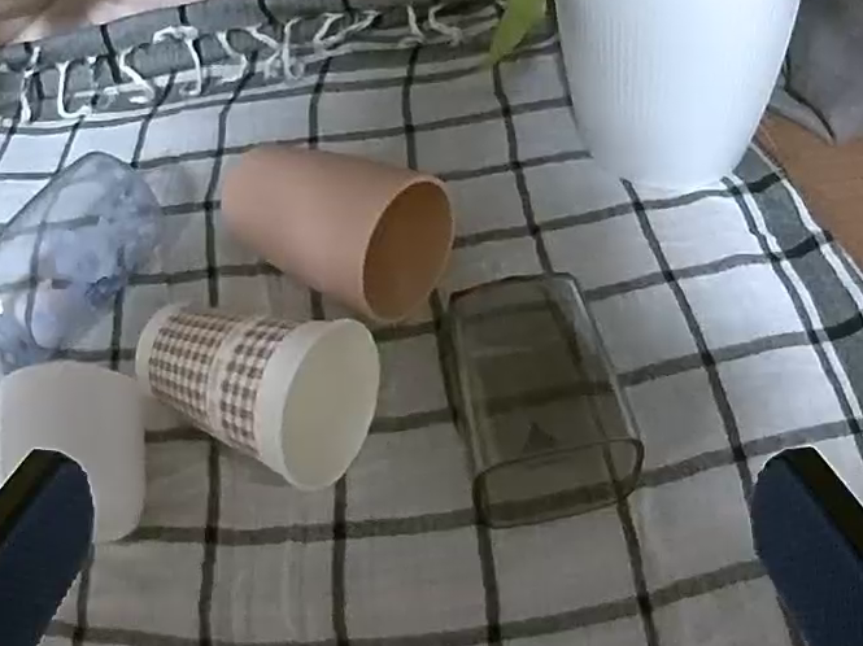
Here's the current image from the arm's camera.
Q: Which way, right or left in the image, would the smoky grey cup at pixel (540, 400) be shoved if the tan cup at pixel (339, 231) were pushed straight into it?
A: right
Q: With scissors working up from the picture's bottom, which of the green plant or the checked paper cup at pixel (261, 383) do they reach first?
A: the checked paper cup
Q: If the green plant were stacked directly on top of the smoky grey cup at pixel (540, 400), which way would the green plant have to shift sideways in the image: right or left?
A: left
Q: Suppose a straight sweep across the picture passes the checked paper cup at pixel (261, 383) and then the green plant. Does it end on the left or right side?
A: right
